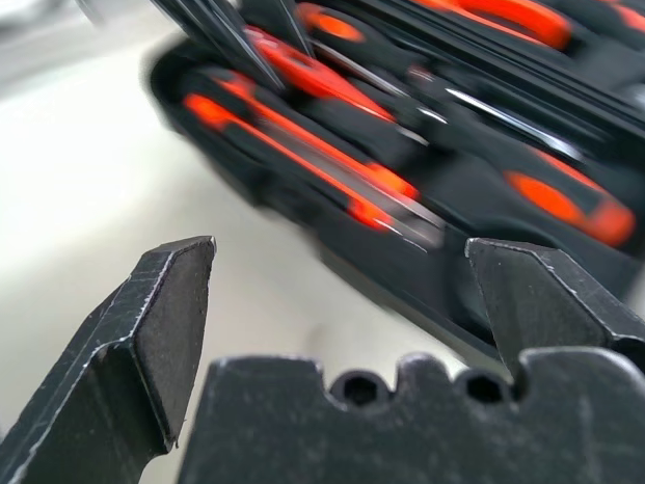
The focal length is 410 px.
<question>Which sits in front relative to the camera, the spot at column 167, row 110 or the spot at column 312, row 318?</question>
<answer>spot at column 312, row 318</answer>
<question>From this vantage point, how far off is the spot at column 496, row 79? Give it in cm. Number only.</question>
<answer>21.2</answer>
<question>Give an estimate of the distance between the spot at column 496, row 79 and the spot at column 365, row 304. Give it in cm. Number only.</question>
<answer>13.8</answer>
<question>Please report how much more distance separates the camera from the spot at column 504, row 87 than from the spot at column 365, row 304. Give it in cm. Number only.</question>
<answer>3.7</answer>
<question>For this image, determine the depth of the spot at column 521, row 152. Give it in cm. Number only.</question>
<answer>18.2</answer>
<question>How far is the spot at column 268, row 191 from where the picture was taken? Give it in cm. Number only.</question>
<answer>17.6</answer>
